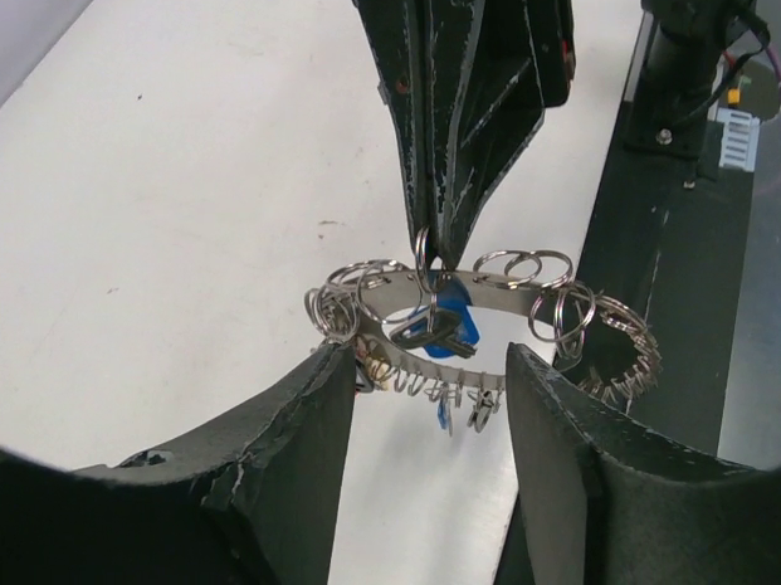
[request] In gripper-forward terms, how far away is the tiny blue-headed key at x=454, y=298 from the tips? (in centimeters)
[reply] About 2.5 centimeters, forward only.
